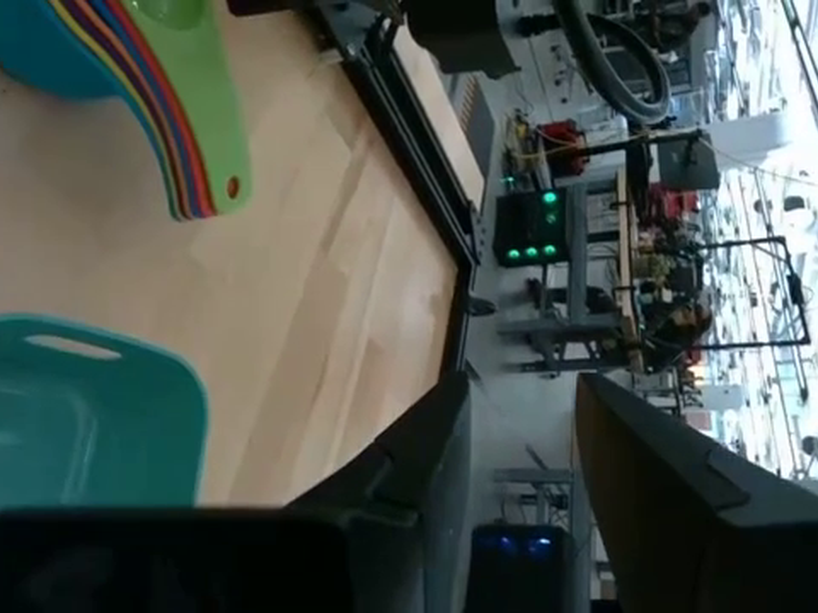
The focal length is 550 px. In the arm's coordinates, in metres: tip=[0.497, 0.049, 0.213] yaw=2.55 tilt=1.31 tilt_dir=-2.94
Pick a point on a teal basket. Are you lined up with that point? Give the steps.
Teal basket: at (63, 407)
Going straight down, the gripper lands: left of the picture
Offset right in the picture: about 0.052 m
Offset up in the picture: about 0.025 m
Picture right, in the arm's axes = (cos(yaw), sin(yaw)) = (cos(2.55), sin(2.55)) = (-0.830, 0.558)
Picture up, in the arm's axes = (-sin(yaw), cos(yaw)) = (-0.558, -0.830)
Move = offset right * picture right + offset up * picture up = 0.052 * (-0.830, 0.558) + 0.025 * (-0.558, -0.830) = (-0.057, 0.008) m
Goal = tip + move = (0.497, 0.049) + (-0.057, 0.008) = (0.440, 0.057) m
Distance to move = sqrt((-0.057)^2 + 0.008^2) = 0.058 m
Lined up (within 0.02 m)? 0.058 >= 0.02, so no
